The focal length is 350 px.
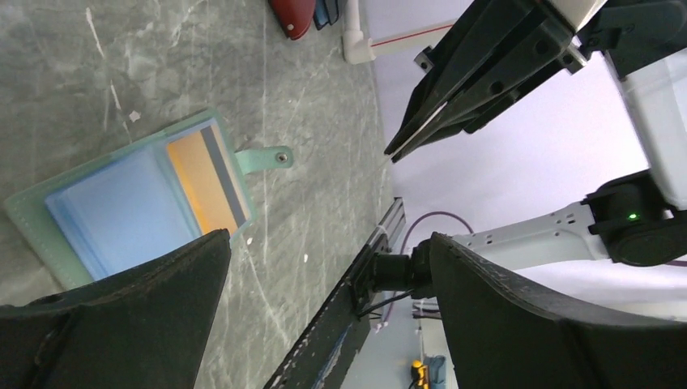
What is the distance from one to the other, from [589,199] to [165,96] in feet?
1.559

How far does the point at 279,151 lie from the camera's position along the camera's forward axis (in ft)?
1.021

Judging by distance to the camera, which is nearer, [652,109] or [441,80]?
[441,80]

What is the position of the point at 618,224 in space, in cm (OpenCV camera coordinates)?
(31.1, 3.2, 38.9)

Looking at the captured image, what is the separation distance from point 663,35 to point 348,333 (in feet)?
1.517

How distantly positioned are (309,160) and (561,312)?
38.5cm

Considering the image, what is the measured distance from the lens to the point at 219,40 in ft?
0.980

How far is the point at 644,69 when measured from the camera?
0.277 metres

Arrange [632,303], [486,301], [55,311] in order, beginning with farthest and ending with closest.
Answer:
[632,303]
[486,301]
[55,311]

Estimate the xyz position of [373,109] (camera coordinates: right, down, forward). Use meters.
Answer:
(0.061, -0.173, 0.698)

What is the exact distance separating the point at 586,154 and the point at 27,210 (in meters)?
0.814

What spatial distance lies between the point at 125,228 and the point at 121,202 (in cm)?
1.5

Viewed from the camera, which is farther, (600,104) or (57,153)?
(600,104)

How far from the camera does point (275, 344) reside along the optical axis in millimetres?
347

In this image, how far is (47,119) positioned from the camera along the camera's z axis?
0.579ft

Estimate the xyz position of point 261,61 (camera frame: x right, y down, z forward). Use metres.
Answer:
(-0.083, -0.138, 0.354)

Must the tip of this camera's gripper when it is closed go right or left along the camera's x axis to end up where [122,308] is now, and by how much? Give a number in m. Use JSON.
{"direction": "left", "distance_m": 0.043}

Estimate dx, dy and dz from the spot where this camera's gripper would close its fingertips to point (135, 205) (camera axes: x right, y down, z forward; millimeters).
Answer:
(-116, -12, 55)

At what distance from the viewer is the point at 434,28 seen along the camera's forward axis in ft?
1.714

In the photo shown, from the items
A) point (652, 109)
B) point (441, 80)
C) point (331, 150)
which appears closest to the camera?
point (441, 80)

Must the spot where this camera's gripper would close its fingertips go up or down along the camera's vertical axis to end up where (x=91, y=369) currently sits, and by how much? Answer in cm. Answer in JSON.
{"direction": "down", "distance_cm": 1.6}

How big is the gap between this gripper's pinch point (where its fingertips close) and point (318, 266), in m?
0.300

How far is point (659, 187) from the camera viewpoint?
0.357 metres

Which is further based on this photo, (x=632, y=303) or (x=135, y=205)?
(x=632, y=303)

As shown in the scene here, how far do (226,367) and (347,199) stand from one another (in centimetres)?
31.0

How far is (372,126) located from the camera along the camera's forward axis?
0.684 metres

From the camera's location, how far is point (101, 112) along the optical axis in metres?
0.202
